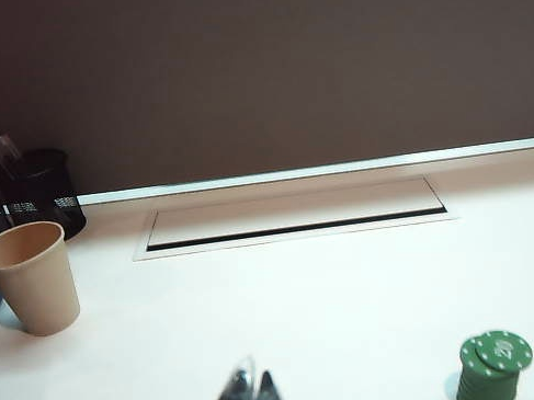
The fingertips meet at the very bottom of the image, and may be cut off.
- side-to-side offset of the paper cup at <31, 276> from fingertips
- left by 9.3 inches
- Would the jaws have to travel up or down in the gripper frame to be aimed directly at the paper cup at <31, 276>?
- down
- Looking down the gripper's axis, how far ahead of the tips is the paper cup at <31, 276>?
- 11.5 inches
